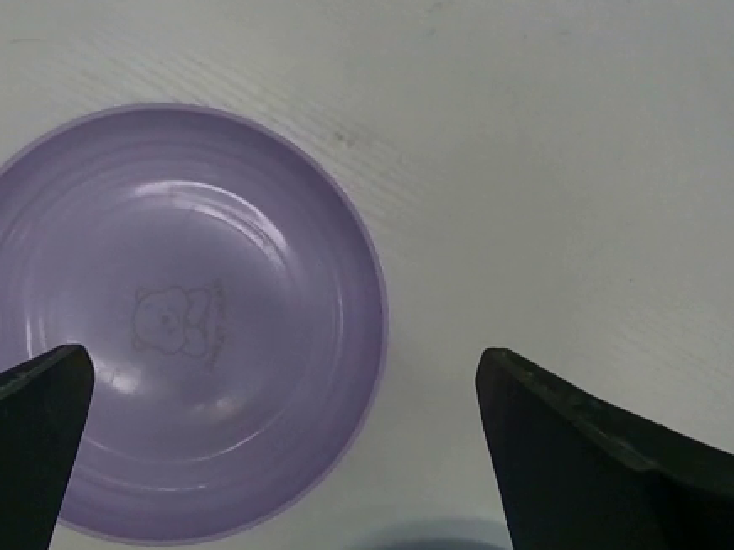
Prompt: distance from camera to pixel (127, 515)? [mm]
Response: 295 mm

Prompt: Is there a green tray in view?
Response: no

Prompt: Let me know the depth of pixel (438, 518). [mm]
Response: 341 mm

